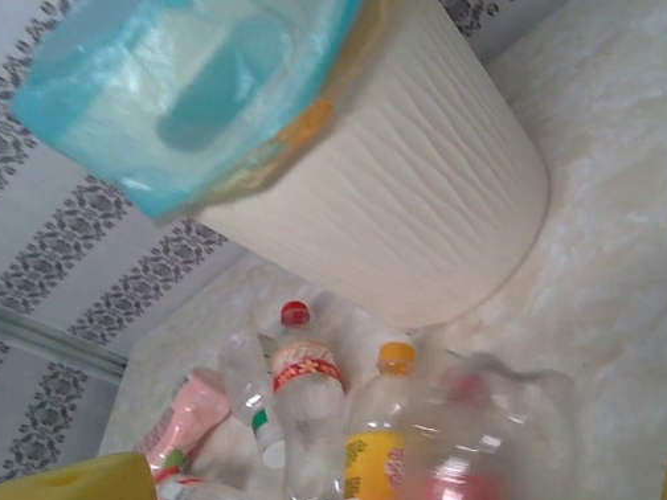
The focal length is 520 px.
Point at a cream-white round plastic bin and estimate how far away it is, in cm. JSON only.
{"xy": [412, 209], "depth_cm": 35.3}
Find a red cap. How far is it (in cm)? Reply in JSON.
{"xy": [294, 311], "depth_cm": 55.4}
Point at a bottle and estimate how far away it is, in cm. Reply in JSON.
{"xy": [373, 427], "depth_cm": 36.3}
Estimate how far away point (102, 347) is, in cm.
96.8
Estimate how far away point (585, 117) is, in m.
0.461
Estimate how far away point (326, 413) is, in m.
0.467
